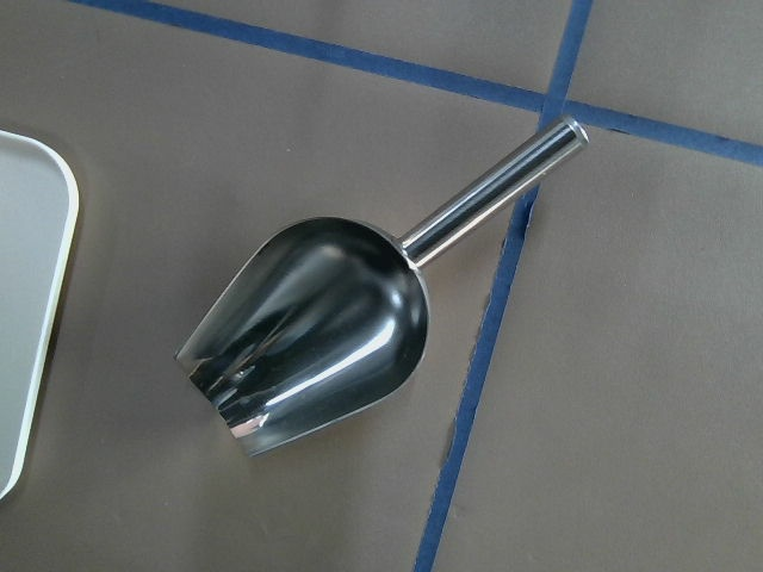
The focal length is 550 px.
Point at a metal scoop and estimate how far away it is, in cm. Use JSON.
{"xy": [314, 334], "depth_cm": 28.8}
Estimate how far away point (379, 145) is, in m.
0.30
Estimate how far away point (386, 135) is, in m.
0.30
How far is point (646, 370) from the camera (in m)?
0.30
